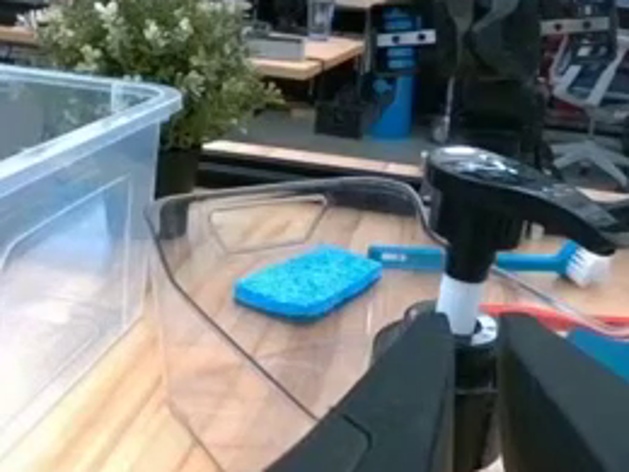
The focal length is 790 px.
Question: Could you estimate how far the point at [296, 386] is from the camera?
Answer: 18.4 inches.

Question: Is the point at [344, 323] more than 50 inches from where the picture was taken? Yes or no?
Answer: No.

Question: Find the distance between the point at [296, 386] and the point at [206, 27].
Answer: 11.2 inches.

